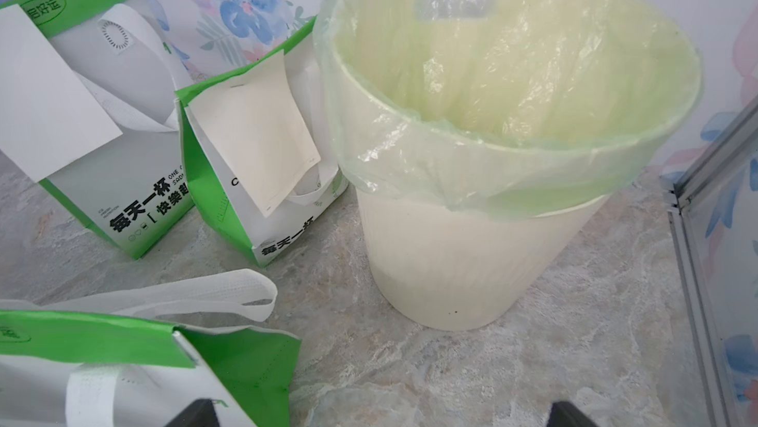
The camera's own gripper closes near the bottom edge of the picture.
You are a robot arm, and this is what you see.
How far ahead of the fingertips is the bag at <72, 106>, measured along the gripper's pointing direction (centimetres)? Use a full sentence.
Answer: The bag at <72, 106> lies ahead of the gripper tips, along the gripper axis, by 29.9 cm.
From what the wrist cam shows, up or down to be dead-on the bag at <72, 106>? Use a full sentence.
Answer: To be aimed dead at the bag at <72, 106>, I should move in my camera view up.
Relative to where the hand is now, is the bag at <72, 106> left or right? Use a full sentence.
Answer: Aligning the TCP with the bag at <72, 106> requires a shift to the left.
